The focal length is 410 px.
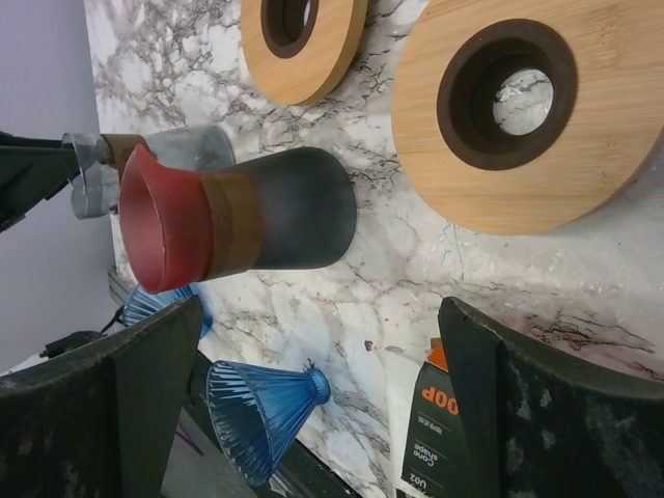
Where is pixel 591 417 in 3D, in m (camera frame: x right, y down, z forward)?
(0.039, 0.025, 0.060)

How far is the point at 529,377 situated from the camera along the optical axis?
80 mm

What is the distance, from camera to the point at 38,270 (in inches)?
29.63

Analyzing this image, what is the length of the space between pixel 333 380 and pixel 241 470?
0.326 feet

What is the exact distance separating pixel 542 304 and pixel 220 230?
0.171 meters

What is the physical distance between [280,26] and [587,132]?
0.689 ft

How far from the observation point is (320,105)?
292 millimetres

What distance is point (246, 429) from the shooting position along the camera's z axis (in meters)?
0.334

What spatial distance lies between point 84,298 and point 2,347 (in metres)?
0.154

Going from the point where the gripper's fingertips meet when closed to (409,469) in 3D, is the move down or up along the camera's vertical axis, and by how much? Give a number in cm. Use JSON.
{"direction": "down", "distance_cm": 9.2}

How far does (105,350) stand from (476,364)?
9.4 cm

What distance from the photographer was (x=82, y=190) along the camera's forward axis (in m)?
0.330

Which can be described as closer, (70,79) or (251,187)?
(251,187)

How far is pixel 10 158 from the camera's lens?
1.001 ft

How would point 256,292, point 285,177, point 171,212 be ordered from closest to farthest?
1. point 171,212
2. point 285,177
3. point 256,292

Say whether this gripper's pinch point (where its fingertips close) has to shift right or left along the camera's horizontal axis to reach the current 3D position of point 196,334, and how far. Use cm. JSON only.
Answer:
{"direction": "left", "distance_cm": 4.4}

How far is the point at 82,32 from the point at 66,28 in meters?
0.023

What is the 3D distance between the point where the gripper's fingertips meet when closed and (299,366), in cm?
23.9

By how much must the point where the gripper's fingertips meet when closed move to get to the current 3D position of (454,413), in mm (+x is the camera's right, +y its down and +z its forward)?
(60, 54, 34)

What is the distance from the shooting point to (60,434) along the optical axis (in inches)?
2.89

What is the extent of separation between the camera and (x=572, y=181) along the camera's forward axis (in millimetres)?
158

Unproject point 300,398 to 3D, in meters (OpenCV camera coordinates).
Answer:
(-0.027, 0.115, 0.317)

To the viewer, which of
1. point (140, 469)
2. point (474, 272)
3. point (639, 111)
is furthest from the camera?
point (474, 272)

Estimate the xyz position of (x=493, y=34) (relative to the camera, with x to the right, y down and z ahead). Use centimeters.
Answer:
(6.7, -9.2, 17.0)

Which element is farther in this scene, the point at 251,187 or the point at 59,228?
the point at 59,228

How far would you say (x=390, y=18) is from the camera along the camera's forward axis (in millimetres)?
236

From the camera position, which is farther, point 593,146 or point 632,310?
point 632,310
